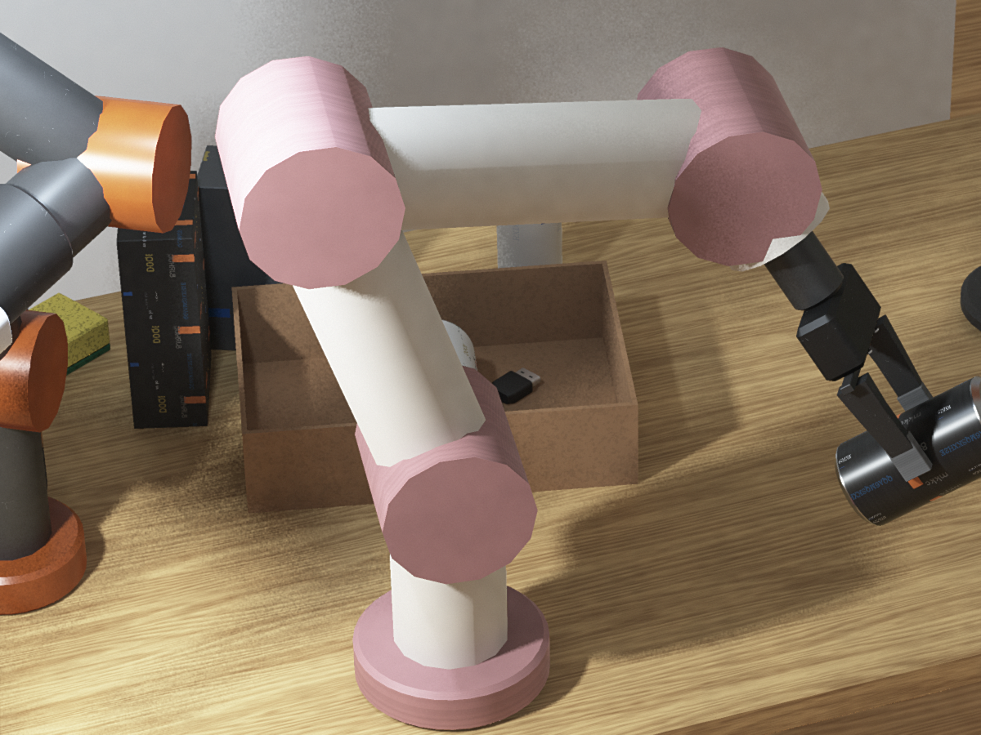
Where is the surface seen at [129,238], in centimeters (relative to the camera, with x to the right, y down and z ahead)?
(-27.5, -9.9, 290.4)

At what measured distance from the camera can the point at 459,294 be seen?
3.05 m

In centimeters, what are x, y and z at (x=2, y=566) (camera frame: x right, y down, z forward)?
(-35.9, 14.7, 280.6)

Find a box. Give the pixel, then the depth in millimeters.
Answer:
(167, 320), 2944 millimeters

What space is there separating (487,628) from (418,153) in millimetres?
387

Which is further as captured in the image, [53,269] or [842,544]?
[842,544]

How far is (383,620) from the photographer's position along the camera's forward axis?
9.003 feet

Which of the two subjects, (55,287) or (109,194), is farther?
(55,287)

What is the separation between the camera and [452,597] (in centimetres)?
266.1

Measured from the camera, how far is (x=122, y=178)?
8.184 ft

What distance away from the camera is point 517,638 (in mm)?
2724

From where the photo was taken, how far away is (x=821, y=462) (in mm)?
2946

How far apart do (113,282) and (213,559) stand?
2.173 ft

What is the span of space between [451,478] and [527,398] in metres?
0.45

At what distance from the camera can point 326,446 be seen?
2881 millimetres

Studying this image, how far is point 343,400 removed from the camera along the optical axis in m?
3.02

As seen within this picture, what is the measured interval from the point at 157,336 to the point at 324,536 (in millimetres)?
214

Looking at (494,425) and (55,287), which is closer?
(494,425)
